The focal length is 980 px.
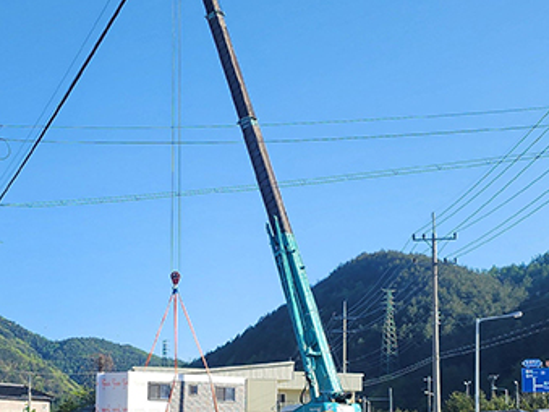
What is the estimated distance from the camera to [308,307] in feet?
107

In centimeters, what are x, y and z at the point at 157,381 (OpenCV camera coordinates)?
(-444, 668, 3714)

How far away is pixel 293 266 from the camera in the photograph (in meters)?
33.0

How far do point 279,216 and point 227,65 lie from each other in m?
5.49

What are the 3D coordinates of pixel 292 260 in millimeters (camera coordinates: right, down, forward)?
(597, 1830, 33020)

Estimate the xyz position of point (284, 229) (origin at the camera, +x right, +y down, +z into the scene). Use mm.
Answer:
(325, 795, 33094)

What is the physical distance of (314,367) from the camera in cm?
3337

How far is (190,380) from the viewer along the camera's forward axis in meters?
38.0

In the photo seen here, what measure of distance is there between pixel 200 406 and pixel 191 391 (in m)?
0.71

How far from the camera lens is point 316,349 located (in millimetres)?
33047

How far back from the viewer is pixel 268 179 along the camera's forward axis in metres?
33.2

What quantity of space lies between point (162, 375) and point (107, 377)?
2124mm

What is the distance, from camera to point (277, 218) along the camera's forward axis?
33178 millimetres

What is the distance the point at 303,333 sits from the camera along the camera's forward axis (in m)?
33.2

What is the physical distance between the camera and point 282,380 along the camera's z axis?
5798 cm
